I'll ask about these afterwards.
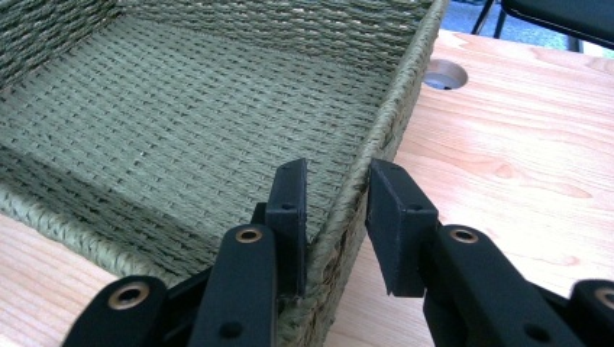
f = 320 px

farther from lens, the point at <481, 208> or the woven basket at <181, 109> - the woven basket at <181, 109>
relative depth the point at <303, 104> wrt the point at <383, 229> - 19.1 cm
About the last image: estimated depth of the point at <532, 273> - 19.4 cm
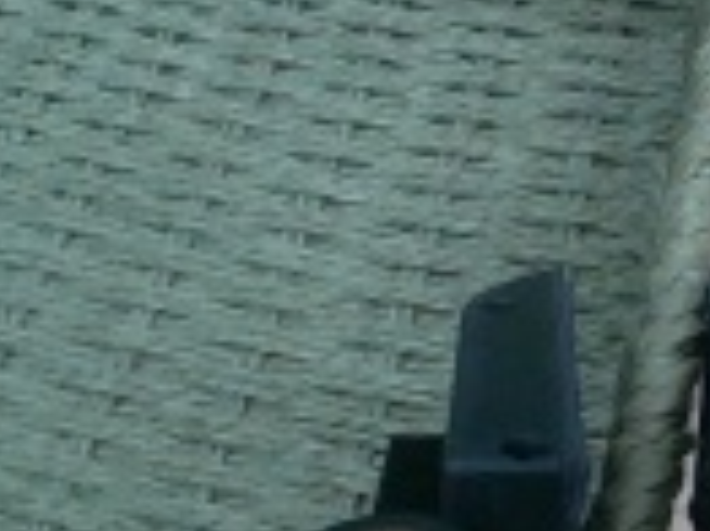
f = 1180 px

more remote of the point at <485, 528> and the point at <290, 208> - the point at <290, 208>
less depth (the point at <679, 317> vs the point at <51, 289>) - the point at <679, 317>
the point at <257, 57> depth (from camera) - 28.6 cm
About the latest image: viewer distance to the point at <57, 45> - 29.9 cm
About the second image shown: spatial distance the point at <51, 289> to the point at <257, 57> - 7.4 cm
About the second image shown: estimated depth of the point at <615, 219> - 24.2 cm
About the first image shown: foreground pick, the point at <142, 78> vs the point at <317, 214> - the point at <317, 214>
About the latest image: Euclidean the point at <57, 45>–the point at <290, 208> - 8.1 cm
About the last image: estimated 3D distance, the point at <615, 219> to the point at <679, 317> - 13.9 cm
